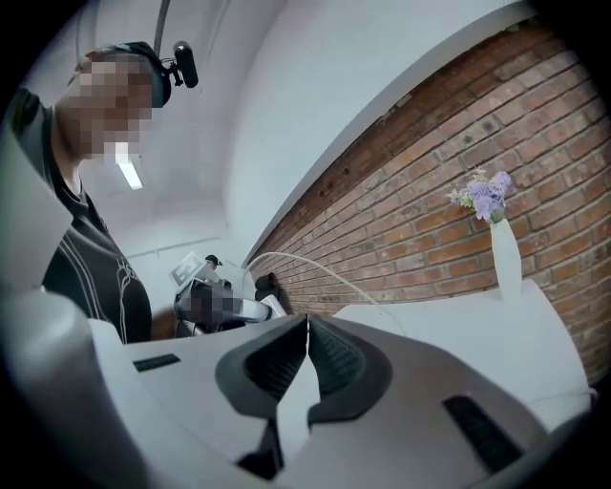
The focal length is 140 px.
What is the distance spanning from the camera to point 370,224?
0.58 m

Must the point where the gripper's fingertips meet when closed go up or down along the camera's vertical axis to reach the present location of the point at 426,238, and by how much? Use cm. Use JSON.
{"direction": "up", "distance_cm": 7.6}

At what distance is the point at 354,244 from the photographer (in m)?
0.67

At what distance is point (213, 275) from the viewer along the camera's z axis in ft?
0.72

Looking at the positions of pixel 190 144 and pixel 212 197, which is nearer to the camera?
pixel 190 144

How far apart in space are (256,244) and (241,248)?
0.74m

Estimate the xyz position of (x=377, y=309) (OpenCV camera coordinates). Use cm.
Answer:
(31.1, 28.5, 56.5)

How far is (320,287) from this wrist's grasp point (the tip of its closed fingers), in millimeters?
893

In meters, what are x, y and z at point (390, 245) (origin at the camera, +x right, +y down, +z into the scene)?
(0.336, 0.004, 0.527)

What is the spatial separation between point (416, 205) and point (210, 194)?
11.374ft

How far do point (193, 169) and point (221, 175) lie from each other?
21.38 inches

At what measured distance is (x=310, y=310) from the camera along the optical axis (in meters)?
1.13

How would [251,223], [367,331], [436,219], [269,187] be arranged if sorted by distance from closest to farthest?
[367,331] < [436,219] < [269,187] < [251,223]

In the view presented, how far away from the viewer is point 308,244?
0.96m

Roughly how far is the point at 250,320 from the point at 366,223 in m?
0.58

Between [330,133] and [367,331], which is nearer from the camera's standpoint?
[367,331]

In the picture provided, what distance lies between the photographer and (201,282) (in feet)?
0.60

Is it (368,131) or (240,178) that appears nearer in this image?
(368,131)

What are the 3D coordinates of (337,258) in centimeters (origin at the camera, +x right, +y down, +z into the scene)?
(17.0, 7.4, 77.8)

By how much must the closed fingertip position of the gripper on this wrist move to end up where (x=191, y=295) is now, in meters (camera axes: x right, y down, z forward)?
(-0.158, 0.020, 0.062)

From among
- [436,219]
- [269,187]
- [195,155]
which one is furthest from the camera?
[195,155]

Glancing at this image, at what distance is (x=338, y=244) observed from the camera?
0.75m

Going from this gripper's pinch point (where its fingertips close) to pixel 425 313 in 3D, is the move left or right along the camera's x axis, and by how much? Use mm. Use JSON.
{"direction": "right", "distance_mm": 400}

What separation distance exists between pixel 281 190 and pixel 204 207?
2641 millimetres

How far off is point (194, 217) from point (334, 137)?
9.930 ft

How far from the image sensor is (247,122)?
3.524ft

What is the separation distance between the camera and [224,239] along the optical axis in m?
2.65
